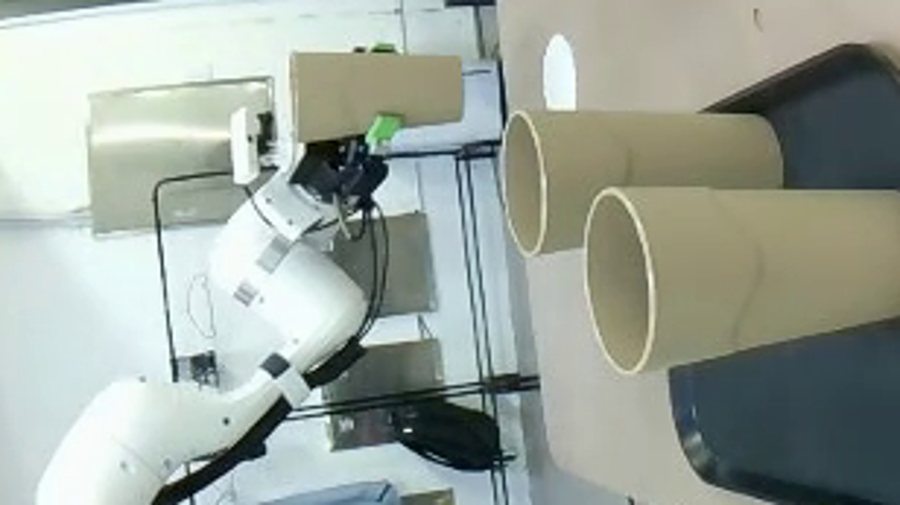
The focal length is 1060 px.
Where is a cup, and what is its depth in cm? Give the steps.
Location: (699, 275)
Edges: (756, 191), (756, 345)
Apparent size = 345 - 191 = 154 px
Actual size ≈ 7.1 cm
Distance = focal length · actual size / apparent size = 1060 · 7.1 / 154 = 48.9 cm
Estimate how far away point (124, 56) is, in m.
4.003
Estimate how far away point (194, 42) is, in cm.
409.2
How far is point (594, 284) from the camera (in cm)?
52.3
